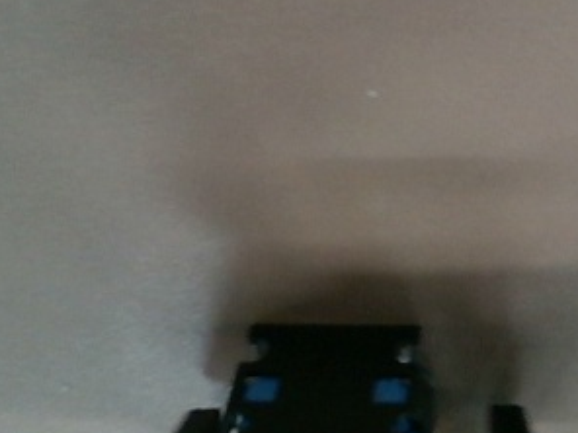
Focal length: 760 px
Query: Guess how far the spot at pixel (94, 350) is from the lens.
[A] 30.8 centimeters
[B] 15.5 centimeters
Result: [B] 15.5 centimeters
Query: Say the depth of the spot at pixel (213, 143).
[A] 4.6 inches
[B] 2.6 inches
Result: [A] 4.6 inches
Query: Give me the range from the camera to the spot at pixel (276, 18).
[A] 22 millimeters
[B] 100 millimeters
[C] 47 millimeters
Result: [B] 100 millimeters
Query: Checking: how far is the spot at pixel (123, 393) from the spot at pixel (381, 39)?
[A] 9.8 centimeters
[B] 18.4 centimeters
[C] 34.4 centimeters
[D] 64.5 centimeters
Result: [A] 9.8 centimeters
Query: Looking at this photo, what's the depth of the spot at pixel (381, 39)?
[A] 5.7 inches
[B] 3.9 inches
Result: [B] 3.9 inches
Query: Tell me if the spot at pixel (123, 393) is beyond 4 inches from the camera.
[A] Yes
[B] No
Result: [A] Yes
